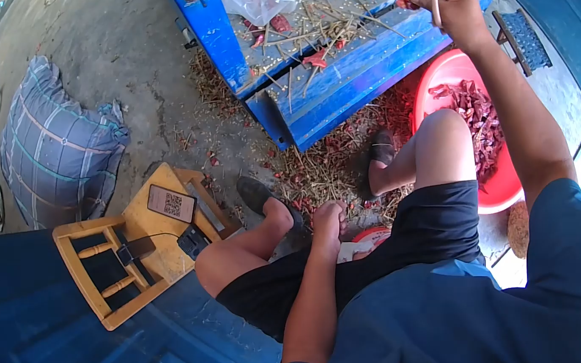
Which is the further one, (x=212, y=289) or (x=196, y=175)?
(x=196, y=175)

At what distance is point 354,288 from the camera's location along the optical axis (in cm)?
47.0

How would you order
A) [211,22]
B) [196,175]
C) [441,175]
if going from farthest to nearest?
[196,175]
[441,175]
[211,22]

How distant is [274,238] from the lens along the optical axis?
0.739m

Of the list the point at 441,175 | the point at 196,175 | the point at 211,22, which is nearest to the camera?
the point at 211,22

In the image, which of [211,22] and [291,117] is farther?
[291,117]

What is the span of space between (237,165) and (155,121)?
44.0 cm

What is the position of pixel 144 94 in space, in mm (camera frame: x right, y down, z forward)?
(-695, -374, 1013)

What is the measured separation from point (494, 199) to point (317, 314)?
906 mm

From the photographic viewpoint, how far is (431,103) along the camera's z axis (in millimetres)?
935

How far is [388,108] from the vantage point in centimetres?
94.8

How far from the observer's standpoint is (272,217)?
83.4 centimetres

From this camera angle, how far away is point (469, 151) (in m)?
0.460

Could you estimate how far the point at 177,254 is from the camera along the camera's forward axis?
27.14 inches

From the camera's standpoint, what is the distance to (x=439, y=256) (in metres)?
0.431

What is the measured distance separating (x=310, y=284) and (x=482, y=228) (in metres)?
1.003

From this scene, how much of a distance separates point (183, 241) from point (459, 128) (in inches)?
28.43

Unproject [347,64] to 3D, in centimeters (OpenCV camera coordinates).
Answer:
(10.0, -21.5, 43.4)

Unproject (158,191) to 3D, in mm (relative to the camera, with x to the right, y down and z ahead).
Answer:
(-383, 35, 682)

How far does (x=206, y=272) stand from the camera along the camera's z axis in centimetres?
50.4

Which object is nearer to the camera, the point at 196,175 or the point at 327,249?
the point at 327,249

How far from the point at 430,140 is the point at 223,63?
43.4 centimetres

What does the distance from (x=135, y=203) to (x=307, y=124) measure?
578 mm
